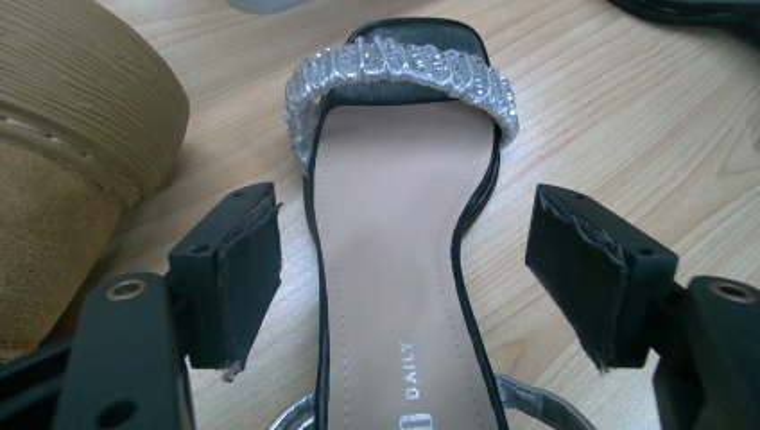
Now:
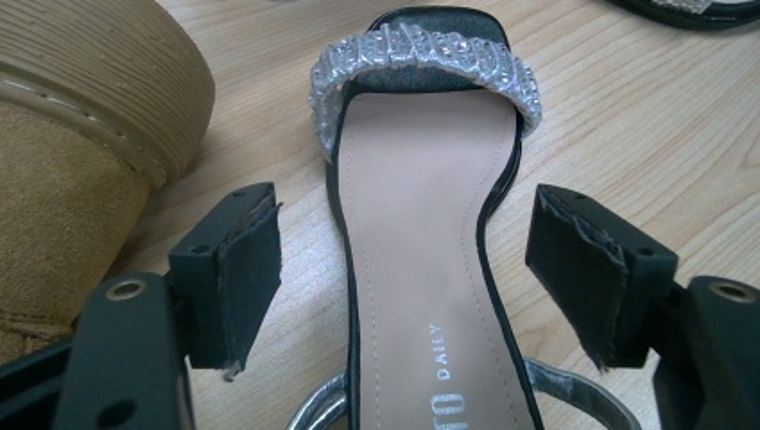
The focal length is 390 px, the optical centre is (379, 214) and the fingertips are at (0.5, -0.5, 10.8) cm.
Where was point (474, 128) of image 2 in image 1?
[451, 139]
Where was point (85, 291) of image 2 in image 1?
[51, 312]
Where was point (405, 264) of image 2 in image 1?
[378, 279]
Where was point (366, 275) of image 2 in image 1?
[338, 291]
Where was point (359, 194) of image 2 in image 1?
[334, 208]
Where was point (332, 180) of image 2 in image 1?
[308, 193]
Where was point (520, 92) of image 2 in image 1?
[495, 104]
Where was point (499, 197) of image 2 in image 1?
[476, 209]
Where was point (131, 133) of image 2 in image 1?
[97, 152]
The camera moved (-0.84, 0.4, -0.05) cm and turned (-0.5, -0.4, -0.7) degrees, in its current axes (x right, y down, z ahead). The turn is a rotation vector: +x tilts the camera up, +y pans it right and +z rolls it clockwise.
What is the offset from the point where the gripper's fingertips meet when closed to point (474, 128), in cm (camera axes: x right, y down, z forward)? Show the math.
In image 1: (451, 139)
Lens distortion: small
Corrected for the turn = (451, 139) rotated by (0.5, 0.4, 0.7) degrees = (455, 136)
Shift in x = 455 − 474 = -19 px
Pixels from centre = 455 − 379 = 76 px
Depth = (focal length × move right − pixels from centre × move ahead) ÷ shift = (390 × (-0.84) − 76 × (-0.05)) ÷ (-19) = (-327.6 − (-3.8)) ÷ (-19) = -323.8 ÷ (-19) = 17.0 cm
Right of the camera = (x − centre x) × depth ÷ focal length = (474 − 379) × 17.0 ÷ 390 = 4.1 cm
Down from the camera = (y − centre y) × depth ÷ focal length = (128 − 214) × 17.0 ÷ 390 = -3.7 cm
Offset = (right, down, depth) − fingertips = (4.1, -3.7, 17.0) − (0.5, -0.5, 10.8) = (3.6, -3.2, 6.2) cm
Would closing now pinch that exact spot? no
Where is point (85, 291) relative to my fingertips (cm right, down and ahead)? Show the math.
In image 1: (51, 312)
Lens distortion: small
Corrected for the turn = (51, 312) rotated by (0.5, 0.4, 0.7) degrees = (55, 304)
Shift in x = 55 − 85 = -30 px
Pixels from centre = 55 − 379 = -324 px
Depth = (focal length × move right − pixels from centre × move ahead) ÷ shift = (390 × (-0.84) − (-324) × (-0.05)) ÷ (-30) = (-327.6 − 16.2) ÷ (-30) = -343.8 ÷ (-30) = 11.5 cm
Right of the camera = (x − centre x) × depth ÷ focal length = (85 − 379) × 11.5 ÷ 390 = -8.7 cm
Down from the camera = (y − centre y) × depth ÷ focal length = (291 − 214) × 11.5 ÷ 390 = 2.3 cm
Offset = (right, down, depth) − fingertips = (-8.7, 2.3, 11.5) − (0.5, -0.5, 10.8) = (-9.2, 2.8, 0.7) cm
Would closing now pinch that exact spot? no
